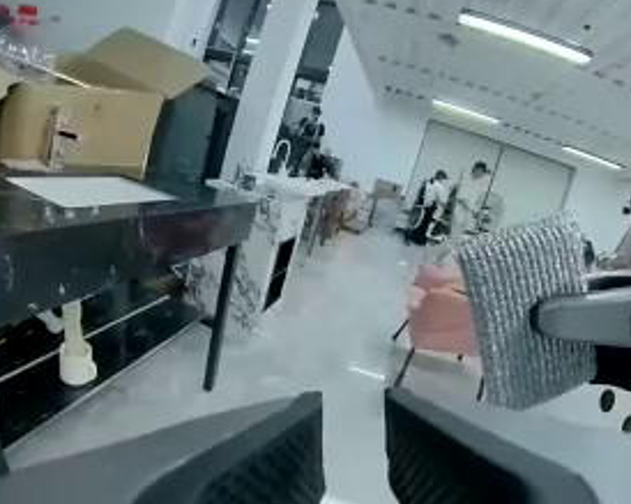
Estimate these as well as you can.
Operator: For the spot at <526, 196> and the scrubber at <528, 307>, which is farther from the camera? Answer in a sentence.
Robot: Of the two, the spot at <526, 196> and the scrubber at <528, 307>, the farther is the spot at <526, 196>.
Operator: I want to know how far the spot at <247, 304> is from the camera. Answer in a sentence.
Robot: The estimated depth of the spot at <247, 304> from the camera is 184 cm.
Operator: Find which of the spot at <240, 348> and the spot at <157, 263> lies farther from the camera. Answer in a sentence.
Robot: In this photo, of the spot at <240, 348> and the spot at <157, 263>, the more distant one is the spot at <240, 348>.
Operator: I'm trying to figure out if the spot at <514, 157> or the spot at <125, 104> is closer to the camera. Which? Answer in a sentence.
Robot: Between the spot at <514, 157> and the spot at <125, 104>, the one more in the foreground is the spot at <125, 104>.
